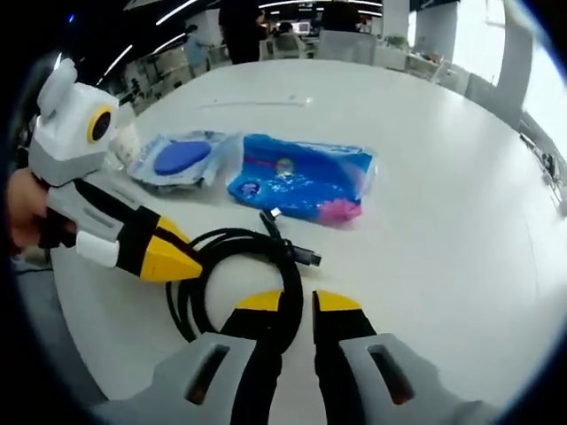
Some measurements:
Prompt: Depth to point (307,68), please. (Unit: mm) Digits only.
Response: 531

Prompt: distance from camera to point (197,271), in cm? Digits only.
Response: 11.8

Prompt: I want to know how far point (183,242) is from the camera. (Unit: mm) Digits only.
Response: 130

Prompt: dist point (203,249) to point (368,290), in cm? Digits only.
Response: 13.6

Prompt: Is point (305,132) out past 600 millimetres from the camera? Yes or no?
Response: No

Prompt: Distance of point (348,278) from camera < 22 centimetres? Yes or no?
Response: Yes

